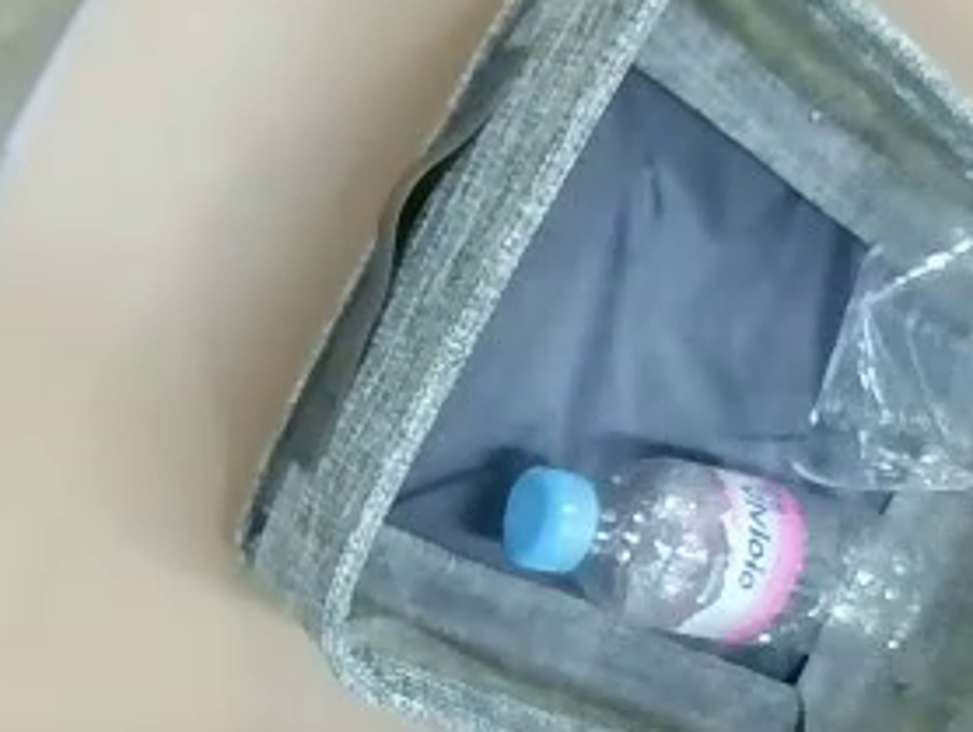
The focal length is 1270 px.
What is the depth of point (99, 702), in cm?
37.1
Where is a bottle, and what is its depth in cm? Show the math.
Pixel: (684, 548)
Endpoints: (654, 629), (691, 464)
Size in pixels = √((691 - 654)² + (629 - 464)²) = 169 px
True size ≈ 5.9 cm
Distance from the camera = focal length · true size / size in pixels = 1270 · 5.9 / 169 = 44.3 cm
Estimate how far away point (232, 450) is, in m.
0.366
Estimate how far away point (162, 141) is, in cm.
32.5
